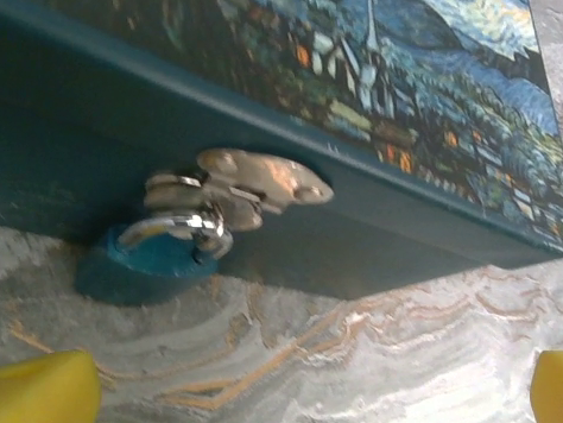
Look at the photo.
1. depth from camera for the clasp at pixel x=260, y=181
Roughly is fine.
0.08 meters
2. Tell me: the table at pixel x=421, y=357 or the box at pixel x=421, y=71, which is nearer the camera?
the box
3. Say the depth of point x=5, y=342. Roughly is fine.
0.10 meters
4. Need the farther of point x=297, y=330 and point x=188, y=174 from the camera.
point x=297, y=330
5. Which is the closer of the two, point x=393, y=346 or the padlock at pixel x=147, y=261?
the padlock at pixel x=147, y=261
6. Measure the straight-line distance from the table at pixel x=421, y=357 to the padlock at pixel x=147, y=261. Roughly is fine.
0.12 meters
